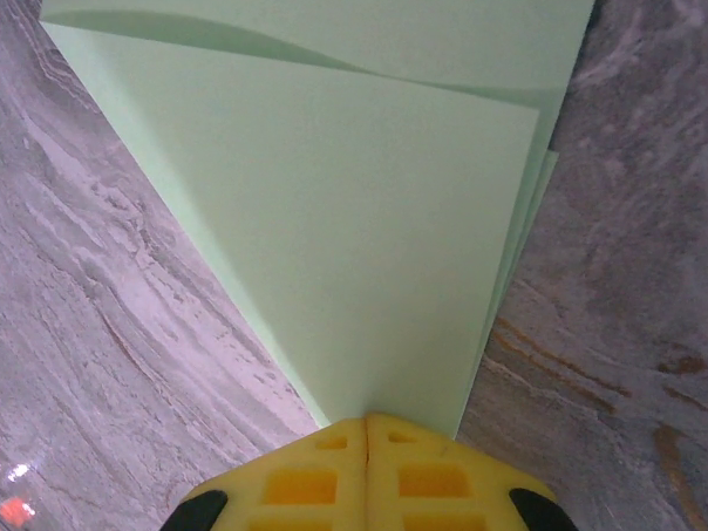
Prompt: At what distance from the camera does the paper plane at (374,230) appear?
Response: 0.076 m

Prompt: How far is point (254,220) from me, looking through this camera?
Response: 0.089 m

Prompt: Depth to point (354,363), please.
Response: 0.088 m

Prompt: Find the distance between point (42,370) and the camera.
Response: 0.163 m

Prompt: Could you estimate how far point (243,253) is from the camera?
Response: 0.093 m

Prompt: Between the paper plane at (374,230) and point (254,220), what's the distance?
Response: 0.026 m

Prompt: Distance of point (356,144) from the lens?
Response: 0.072 m

